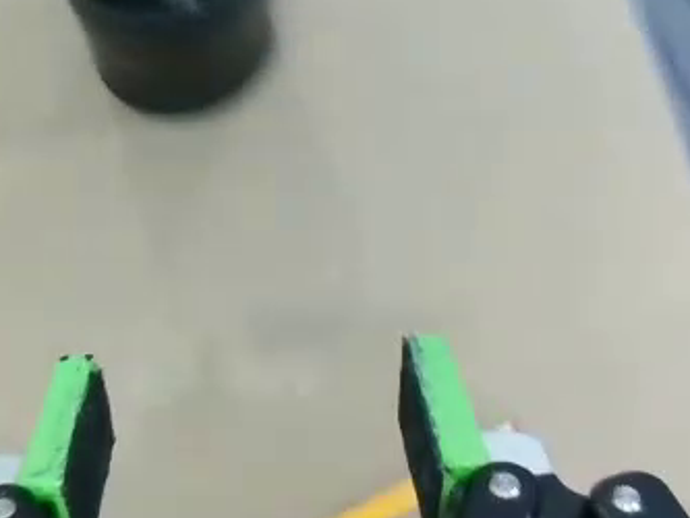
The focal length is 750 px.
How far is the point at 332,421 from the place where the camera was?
0.980ft

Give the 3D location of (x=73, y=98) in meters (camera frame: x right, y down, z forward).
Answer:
(-0.118, -0.070, 0.307)

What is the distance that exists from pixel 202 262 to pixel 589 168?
175mm

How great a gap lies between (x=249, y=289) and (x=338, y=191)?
0.180 feet

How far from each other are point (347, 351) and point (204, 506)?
8.6cm

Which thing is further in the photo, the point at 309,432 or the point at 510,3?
the point at 510,3

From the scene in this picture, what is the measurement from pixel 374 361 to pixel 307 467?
5.0 cm

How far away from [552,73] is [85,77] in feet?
0.691

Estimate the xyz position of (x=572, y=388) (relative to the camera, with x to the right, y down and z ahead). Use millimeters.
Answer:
(98, 56, 310)

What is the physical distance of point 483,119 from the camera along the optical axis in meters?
0.323

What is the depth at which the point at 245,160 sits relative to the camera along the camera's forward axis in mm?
310

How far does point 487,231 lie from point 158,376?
5.87 inches

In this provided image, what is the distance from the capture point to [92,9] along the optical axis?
0.745ft

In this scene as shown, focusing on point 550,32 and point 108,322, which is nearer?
point 108,322

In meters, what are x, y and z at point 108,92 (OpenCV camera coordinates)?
(-0.102, -0.072, 0.309)

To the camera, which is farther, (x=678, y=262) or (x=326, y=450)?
(x=678, y=262)

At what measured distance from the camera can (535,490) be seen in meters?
0.103

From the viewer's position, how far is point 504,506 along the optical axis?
3.88 inches

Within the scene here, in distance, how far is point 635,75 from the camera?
33.4 cm

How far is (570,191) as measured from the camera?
1.057 ft

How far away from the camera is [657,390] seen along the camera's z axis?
31.4 cm
